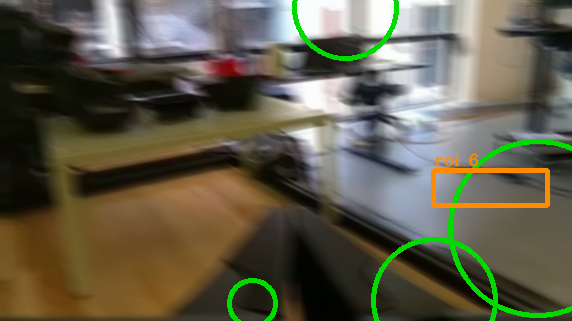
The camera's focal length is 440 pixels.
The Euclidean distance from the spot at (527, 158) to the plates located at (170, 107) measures 3.63 m.
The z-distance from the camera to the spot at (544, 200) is 2.78 m.
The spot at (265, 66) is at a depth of 2.62 m.
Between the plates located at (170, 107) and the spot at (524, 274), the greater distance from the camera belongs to the spot at (524, 274).
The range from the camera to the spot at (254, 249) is 0.08 m.
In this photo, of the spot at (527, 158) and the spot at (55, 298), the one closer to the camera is the spot at (55, 298).
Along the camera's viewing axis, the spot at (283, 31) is 3.91 m out.
